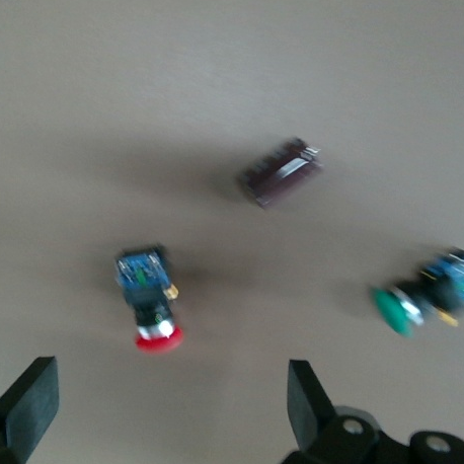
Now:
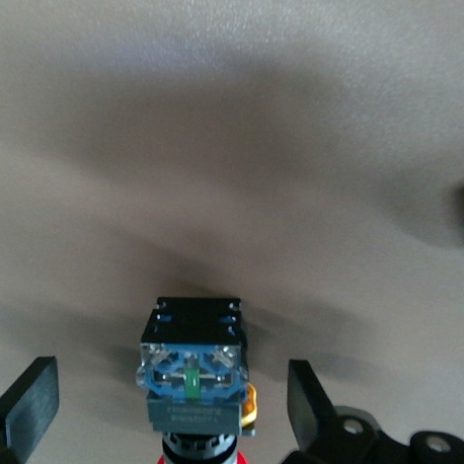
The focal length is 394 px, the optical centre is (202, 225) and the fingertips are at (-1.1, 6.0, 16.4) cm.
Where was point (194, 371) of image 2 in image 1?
[142, 274]
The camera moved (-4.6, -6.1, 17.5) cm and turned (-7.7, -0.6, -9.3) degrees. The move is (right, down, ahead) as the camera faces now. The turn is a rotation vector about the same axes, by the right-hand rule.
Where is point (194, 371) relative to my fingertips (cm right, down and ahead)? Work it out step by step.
Match in image 1: (142, 274)
Lens distortion: small
With the camera's turn undone = (142, 274) rotated by (7.7, 0.6, 9.3) degrees = (144, 211)
Shift in y = 211 - 371 = -160 px
Pixels from centre = 211 - 225 = -14 px
Depth = (focal length * move down - pixels from centre * move ahead) / shift = (394 * (-6.1) - (-14) * 17.5) / (-160) = (-2403.4 - (-245)) / (-160) = -2158.4 / (-160) = 13.5 cm
Right of the camera = (x - centre x) * depth / focal length = (194 - 202) * 13.5 / 394 = -0.3 cm
Down from the camera = (y - centre y) * depth / focal length = (371 - 225) * 13.5 / 394 = 5.0 cm
Offset = (right, down, depth) - fingertips = (-0.3, 5.0, 13.5) - (-1.1, 6.0, 16.4) = (0.8, -1.0, -2.9) cm
Between the fingers? maybe
